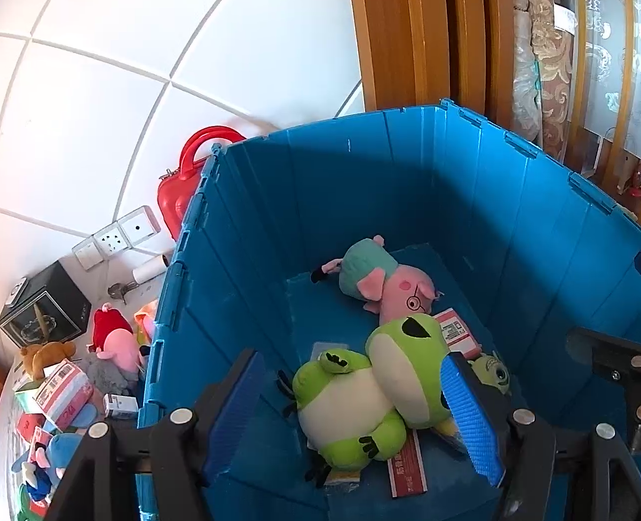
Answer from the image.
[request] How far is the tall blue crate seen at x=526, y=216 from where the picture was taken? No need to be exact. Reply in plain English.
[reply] The tall blue crate seen at x=526, y=216 sits 28 centimetres from the camera.
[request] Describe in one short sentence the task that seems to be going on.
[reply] Plush toys and small boxes are being moved into or out of a blue crate.
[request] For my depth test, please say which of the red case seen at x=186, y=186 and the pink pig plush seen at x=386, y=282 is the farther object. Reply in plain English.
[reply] Of the red case seen at x=186, y=186 and the pink pig plush seen at x=386, y=282, the one with the larger depth is the red case.
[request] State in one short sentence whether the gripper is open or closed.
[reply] The gripper is open, with a wide gap between its blue-padded fingers.
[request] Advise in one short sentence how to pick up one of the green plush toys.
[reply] Grip it gently around its soft body and lift it straight up, clear of the neighbouring toys.
